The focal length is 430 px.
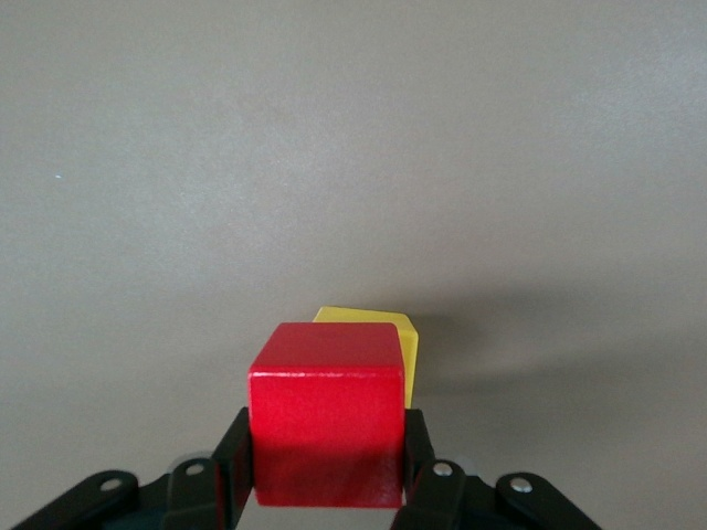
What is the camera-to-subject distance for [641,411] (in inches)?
9.80

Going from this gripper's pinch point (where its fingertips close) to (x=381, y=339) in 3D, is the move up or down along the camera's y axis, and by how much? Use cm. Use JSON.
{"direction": "up", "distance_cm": 3.7}

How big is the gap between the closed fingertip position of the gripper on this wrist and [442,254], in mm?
120

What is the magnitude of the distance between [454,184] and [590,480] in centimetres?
19.4

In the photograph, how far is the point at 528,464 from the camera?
0.252 metres

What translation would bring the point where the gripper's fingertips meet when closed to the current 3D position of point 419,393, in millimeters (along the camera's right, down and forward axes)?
(46, 10, 84)

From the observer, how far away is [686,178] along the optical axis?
23.6 cm

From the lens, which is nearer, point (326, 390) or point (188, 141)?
point (326, 390)

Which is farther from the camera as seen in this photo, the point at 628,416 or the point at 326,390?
the point at 628,416

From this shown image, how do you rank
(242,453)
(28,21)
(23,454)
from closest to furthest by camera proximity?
(242,453), (28,21), (23,454)

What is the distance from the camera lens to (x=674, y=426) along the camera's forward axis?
0.250 m

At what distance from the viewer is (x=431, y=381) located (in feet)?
0.813

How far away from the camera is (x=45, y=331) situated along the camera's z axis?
0.811ft

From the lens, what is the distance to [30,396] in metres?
0.251

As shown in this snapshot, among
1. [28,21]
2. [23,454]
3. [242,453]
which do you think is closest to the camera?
[242,453]

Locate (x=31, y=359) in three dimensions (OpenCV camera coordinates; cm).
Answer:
(-19.1, 5.3, 24.9)

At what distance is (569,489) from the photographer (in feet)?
0.833

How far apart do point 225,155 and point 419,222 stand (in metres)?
0.114

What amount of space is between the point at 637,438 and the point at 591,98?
19.8 cm

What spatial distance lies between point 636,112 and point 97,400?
0.348 m

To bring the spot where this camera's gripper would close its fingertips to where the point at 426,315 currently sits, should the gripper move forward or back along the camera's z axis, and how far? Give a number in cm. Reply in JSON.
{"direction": "forward", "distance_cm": 8.0}

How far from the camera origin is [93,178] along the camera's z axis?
0.783 feet

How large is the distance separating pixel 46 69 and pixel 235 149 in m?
0.113

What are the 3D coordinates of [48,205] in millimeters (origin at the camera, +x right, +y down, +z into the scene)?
(-175, -36, 241)

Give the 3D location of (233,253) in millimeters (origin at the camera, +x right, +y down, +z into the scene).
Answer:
(-70, -9, 242)

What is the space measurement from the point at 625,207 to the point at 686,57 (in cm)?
8.4
